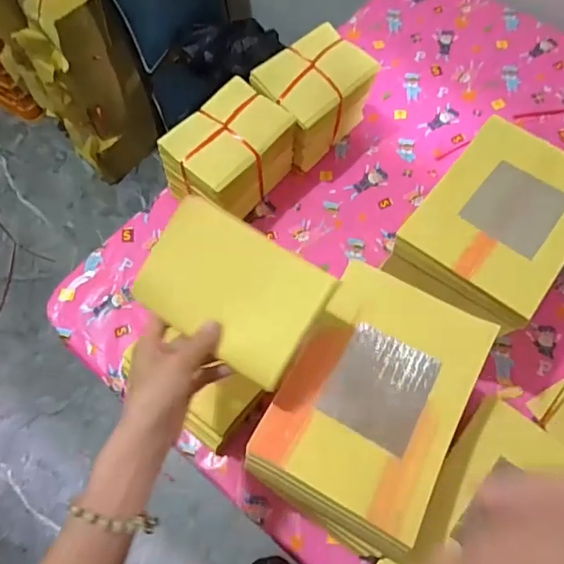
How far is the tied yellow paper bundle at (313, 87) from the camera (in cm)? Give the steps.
Edge pixels: (327, 22), (302, 171)
Physical span ≈ 24.0 cm
Span in the image = √((327 − 302)² + (171 − 22)²) = 151 px
Focal length ≈ 500 px
Depth = focal length × physical span ÷ span in the image = 500 × 24.0 ÷ 151 = 79.5 cm
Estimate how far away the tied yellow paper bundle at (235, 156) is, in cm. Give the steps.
Edge pixels: (181, 198), (276, 103)
Physical span ≈ 20.4 cm
Span in the image = √((276 − 181)² + (198 − 103)²) = 134 px
Depth = focal length × physical span ÷ span in the image = 500 × 20.4 ÷ 134 = 76.1 cm
